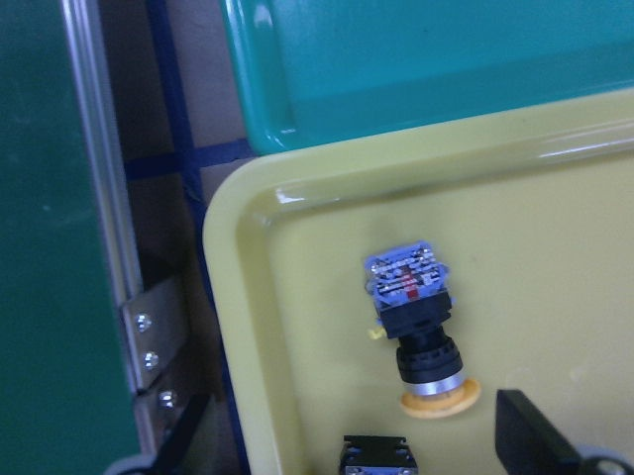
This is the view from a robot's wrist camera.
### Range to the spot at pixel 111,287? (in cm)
About 16.4 cm from the camera.

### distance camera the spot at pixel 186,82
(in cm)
22.7 cm, roughly.

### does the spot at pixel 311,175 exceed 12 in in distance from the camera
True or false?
false

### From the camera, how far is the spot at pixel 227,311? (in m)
I'd estimate 0.206 m.

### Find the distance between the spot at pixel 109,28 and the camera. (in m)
I'd estimate 0.224 m.

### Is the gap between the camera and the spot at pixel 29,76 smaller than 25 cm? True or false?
true

